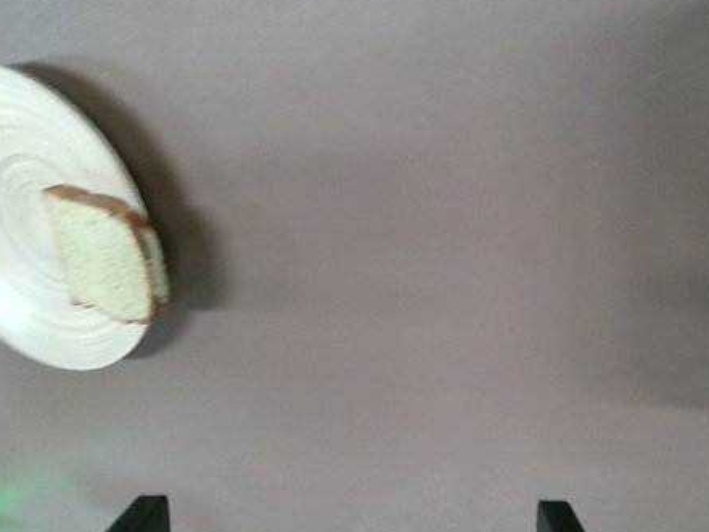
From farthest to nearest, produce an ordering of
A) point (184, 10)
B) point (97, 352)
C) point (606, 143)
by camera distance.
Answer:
point (97, 352), point (184, 10), point (606, 143)

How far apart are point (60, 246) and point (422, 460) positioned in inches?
15.11

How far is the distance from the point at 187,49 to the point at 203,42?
17 millimetres

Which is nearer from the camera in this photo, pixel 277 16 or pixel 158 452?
pixel 277 16

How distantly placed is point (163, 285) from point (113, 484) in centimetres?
37.8

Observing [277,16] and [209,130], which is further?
[209,130]

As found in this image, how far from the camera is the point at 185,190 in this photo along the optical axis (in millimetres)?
554

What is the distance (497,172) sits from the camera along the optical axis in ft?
1.408

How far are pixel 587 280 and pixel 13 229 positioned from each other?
54.5 centimetres

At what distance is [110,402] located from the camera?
716 millimetres

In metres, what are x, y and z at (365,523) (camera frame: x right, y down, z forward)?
(0.012, 0.260, 0.619)

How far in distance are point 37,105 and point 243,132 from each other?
0.179 metres

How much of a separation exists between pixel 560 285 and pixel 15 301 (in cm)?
54.2

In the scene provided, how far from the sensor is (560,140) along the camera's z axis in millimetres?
403

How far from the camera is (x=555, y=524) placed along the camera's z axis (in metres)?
0.128

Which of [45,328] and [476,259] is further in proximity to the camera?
[45,328]

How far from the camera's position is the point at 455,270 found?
1.547 ft

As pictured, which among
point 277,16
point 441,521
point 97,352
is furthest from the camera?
point 97,352

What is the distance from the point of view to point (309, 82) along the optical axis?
1.526ft

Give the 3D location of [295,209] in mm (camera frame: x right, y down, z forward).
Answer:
(-47, -45, 512)

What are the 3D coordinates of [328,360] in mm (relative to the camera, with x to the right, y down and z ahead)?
(-22, 85, 558)

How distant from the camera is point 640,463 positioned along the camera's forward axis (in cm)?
46.5

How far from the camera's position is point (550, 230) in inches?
16.85
